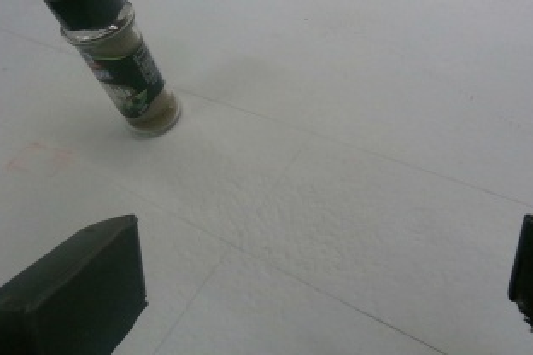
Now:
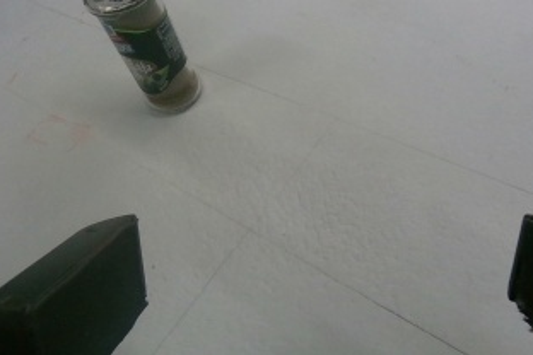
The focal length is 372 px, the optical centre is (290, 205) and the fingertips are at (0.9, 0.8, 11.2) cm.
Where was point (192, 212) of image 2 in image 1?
[174, 231]
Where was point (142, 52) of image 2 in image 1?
[120, 77]
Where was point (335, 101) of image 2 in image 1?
[310, 117]
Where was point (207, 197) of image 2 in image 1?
[189, 215]
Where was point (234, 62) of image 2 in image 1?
[212, 83]
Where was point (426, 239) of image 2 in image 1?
[403, 245]
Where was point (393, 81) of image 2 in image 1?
[365, 95]
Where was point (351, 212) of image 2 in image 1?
[329, 223]
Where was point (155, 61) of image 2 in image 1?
[134, 86]
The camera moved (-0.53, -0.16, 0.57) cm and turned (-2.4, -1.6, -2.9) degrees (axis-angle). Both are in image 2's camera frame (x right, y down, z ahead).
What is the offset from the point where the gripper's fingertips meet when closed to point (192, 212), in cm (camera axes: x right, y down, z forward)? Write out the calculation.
In image 1: (174, 231)
Lens distortion: small
Without the rotation = (174, 231) rotated by (2.4, 1.6, 2.9) degrees = (185, 210)
Disparity in x = 185 - 192 = -7 px, too small to triangulate
Depth ~ 21.3 cm
Right of the camera = (x - centre x) * depth / focal length = (192 - 290) * 21.3 / 372 = -5.6 cm
Down from the camera = (y - centre y) * depth / focal length = (212 - 205) * 21.3 / 372 = 0.4 cm
From the fingertips = (right, down, depth) - fingertips = (-5.6, 0.4, 21.3) - (0.9, 0.8, 11.2) = (-6.5, -0.4, 10.1) cm
Between the fingers? no
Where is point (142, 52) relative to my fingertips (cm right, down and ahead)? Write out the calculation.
In image 1: (120, 77)
Lens distortion: small
Without the rotation = (120, 77) rotated by (2.4, 1.6, 2.9) degrees = (137, 53)
Disparity in x = 137 - 142 = -5 px, too small to triangulate
Depth ~ 21.5 cm
Right of the camera ~ -8.6 cm
Down from the camera ~ -9.0 cm
From the fingertips = (right, down, depth) - fingertips = (-8.6, -9.0, 21.5) - (0.9, 0.8, 11.2) = (-9.5, -9.8, 10.3) cm
Between the fingers? no
